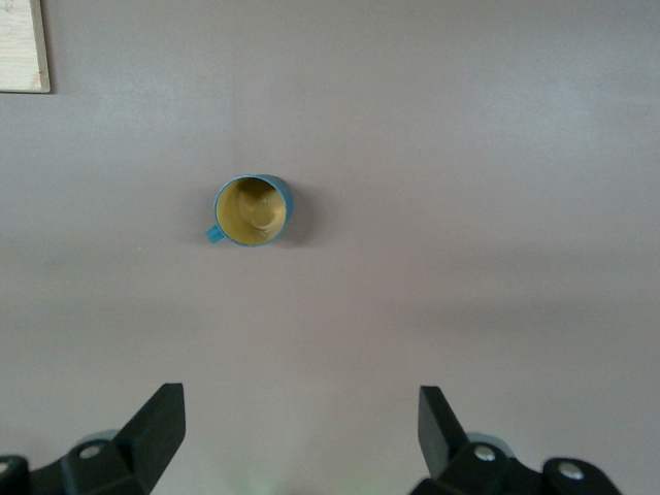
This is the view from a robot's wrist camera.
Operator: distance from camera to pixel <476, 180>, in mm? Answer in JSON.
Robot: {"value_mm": 522}
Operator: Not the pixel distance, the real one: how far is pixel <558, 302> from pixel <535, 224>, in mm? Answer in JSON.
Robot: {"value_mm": 118}
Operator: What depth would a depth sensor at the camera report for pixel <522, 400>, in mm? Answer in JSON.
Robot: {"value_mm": 585}
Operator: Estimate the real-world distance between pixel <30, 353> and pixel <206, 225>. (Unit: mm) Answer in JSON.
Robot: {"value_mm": 345}
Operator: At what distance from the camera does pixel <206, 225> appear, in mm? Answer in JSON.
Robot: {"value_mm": 547}
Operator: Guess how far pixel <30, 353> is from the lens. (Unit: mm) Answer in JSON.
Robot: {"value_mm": 596}
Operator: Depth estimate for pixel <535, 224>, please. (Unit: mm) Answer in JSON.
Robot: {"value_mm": 531}
